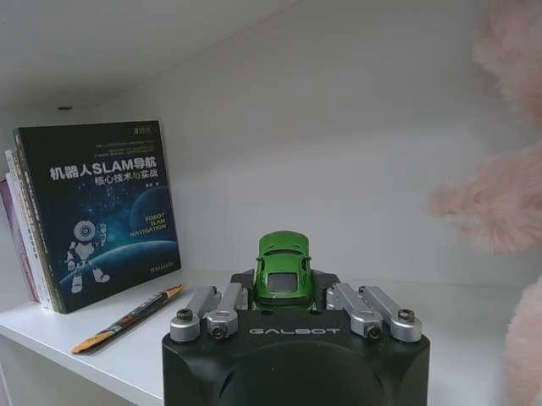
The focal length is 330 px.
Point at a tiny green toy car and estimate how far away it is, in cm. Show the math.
Location: (283, 287)
Endpoints: (257, 269), (310, 269)
Apparent size = 310 − 257 = 53 px
Real size ≈ 3.0 cm
Distance = focal length × real size / apparent size = 330 × 3.0 / 53 = 18.7 cm
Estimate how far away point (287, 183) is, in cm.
41.7
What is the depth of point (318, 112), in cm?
37.2
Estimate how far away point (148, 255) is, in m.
0.542
